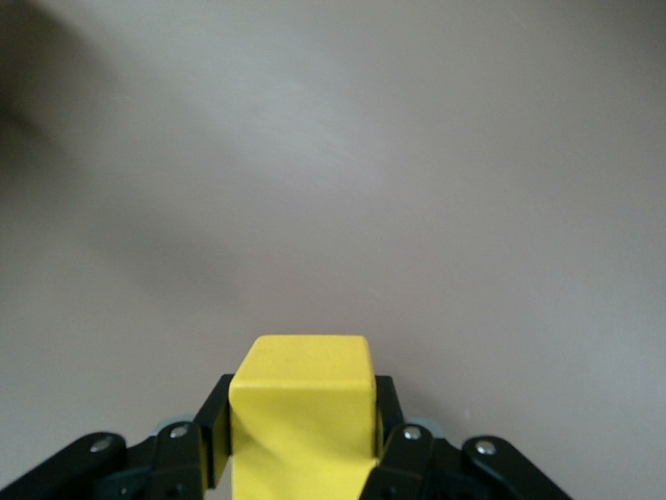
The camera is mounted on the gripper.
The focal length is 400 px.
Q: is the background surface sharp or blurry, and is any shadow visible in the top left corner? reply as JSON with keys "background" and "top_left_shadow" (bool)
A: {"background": "blurry", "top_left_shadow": true}
Q: Of the two, the yellow block at <302, 411> and the spot at <567, 17>, which is closest to the camera?
A: The yellow block at <302, 411>
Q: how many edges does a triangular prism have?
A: Nine
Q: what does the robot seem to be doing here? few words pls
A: Gripping and moving an object
Q: Give me the range from the camera to the spot at <78, 52>. Use millimeters.
A: Approx. 361 mm
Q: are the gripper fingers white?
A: No, they're black.
